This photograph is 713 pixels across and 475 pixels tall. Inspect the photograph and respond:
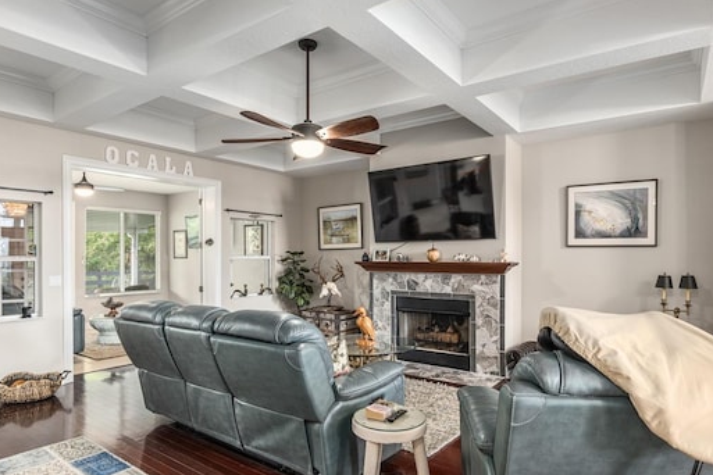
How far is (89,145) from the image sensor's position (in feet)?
17.4

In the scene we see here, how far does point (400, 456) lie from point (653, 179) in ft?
12.8

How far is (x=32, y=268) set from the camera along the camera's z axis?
492 centimetres

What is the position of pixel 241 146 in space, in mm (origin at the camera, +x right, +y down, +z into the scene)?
(-1515, -1192, 5968)

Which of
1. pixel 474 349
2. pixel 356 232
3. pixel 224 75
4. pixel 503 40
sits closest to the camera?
pixel 503 40

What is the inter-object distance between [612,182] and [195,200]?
755cm

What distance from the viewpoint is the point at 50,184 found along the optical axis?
16.4 ft

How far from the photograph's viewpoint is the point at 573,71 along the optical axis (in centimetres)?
343

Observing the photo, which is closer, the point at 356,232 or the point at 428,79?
the point at 428,79

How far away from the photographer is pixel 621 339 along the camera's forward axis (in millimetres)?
1508

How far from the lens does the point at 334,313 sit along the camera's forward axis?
269 inches

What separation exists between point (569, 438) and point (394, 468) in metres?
1.67

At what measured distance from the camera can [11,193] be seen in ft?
15.4

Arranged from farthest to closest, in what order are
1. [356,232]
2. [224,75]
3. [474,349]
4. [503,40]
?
[356,232]
[474,349]
[224,75]
[503,40]

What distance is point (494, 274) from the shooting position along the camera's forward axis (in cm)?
513

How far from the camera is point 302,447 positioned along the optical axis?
2.52 m

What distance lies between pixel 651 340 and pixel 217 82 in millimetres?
4010

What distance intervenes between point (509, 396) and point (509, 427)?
106 millimetres

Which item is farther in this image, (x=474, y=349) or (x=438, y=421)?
(x=474, y=349)

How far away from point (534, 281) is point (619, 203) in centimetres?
127

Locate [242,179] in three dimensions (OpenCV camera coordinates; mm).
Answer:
(-1753, -881, 6962)

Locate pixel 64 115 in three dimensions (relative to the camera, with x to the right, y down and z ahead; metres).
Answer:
(-2.98, -1.23, 4.70)

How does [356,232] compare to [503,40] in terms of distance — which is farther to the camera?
[356,232]
